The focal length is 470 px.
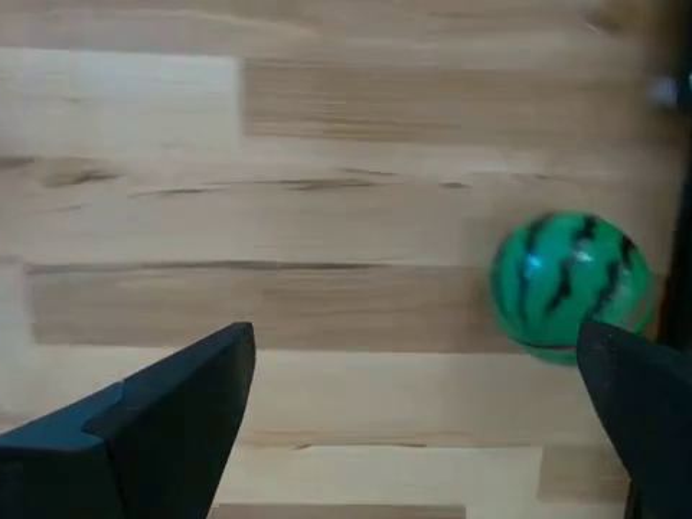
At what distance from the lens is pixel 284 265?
0.223m

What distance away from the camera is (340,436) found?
0.244 meters

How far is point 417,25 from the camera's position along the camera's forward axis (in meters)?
0.196

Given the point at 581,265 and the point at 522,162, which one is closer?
the point at 581,265

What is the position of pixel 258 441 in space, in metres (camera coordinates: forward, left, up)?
(0.246, 0.045, -0.095)

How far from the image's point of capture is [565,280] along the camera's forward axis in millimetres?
166

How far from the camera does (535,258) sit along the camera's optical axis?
171mm

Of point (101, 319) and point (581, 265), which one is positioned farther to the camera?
point (101, 319)

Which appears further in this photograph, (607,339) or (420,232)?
(420,232)

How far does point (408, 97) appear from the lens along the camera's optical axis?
20.3cm

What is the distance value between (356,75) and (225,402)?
15.6cm

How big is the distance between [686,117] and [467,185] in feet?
0.347

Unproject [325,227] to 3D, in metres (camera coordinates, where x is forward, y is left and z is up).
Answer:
(0.218, 0.009, 0.015)

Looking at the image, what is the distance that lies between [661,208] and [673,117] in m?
0.042

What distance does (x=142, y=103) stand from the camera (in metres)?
0.206

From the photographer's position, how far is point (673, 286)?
0.700ft

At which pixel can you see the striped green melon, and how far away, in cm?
(571, 281), 16.5 cm

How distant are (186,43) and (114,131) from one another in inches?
1.94
